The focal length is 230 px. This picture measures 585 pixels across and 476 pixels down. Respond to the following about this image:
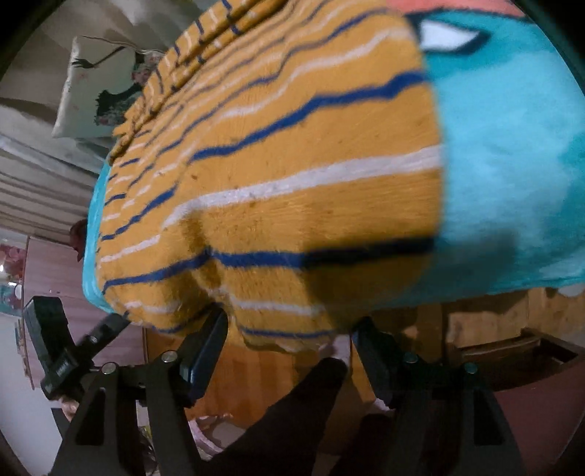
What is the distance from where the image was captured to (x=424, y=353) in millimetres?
599

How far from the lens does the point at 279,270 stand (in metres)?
0.075

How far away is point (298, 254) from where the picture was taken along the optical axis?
68 millimetres

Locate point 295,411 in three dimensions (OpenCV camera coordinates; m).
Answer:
(0.011, 0.279, 0.323)

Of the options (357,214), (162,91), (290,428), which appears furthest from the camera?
(290,428)

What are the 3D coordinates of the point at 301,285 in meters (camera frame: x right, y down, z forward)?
(0.004, 0.011, 0.073)

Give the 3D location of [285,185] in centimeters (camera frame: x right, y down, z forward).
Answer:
(-0.1, -2.0, 6.5)

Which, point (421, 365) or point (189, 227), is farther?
point (189, 227)

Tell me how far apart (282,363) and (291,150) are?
36.45 inches

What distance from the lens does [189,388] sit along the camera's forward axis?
0.064 m

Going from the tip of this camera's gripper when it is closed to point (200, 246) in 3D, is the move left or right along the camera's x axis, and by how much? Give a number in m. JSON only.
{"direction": "left", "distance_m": 0.039}

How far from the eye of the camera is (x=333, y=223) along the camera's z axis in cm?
6.1

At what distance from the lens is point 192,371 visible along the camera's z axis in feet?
0.227

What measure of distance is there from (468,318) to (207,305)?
2.576ft

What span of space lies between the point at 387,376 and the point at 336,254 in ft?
0.155

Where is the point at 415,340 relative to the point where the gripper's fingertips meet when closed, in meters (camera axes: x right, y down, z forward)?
(0.424, 0.260, 0.497)

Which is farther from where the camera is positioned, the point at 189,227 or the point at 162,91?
the point at 162,91

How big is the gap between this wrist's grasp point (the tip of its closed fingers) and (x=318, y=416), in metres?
0.330

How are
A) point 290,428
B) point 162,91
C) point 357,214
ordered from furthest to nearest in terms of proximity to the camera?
point 290,428 > point 162,91 > point 357,214

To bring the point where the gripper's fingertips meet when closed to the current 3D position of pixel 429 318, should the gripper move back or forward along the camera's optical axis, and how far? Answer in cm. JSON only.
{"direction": "forward", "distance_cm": 48.4}

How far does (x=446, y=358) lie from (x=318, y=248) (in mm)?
783

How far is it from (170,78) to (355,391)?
0.916m

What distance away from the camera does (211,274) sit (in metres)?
0.098

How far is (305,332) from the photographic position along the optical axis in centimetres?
8.5

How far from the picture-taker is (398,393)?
0.057 m

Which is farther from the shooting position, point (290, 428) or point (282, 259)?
point (290, 428)
